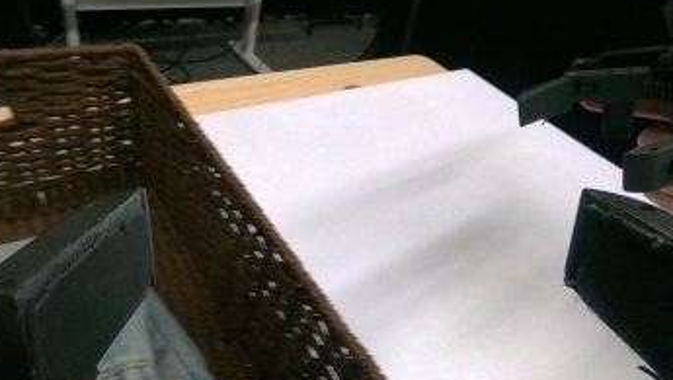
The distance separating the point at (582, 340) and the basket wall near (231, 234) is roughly 321 mm.
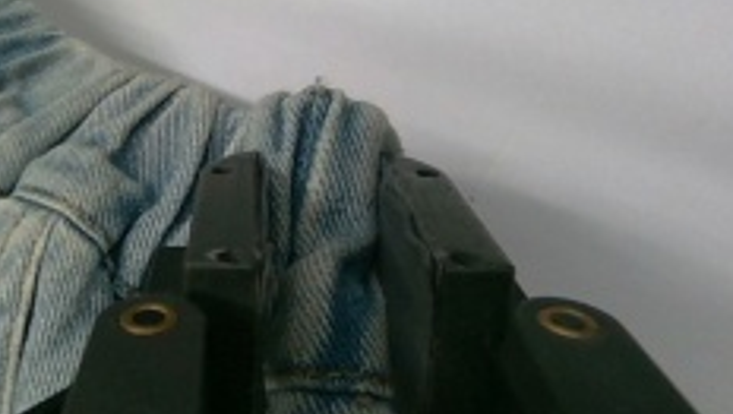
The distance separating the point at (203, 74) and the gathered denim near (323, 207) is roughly 111 mm.
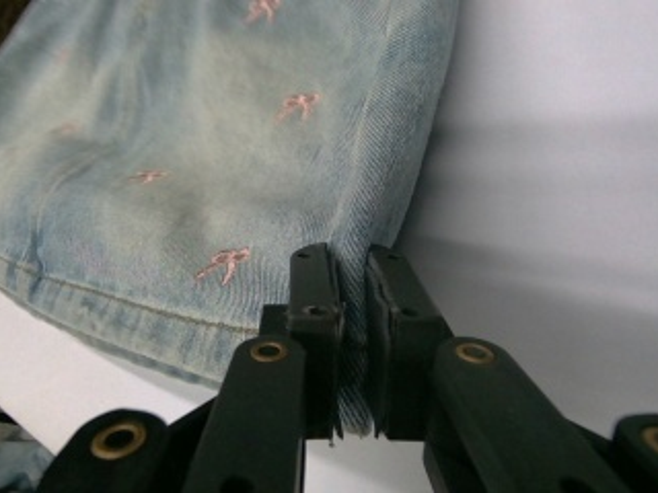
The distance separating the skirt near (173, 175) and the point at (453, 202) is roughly 123 mm.
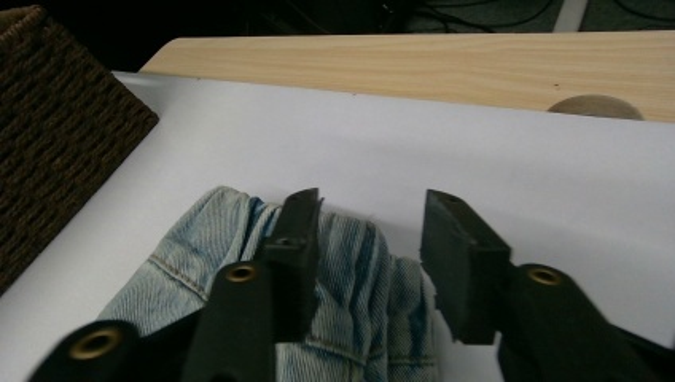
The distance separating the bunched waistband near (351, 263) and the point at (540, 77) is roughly 212 mm.
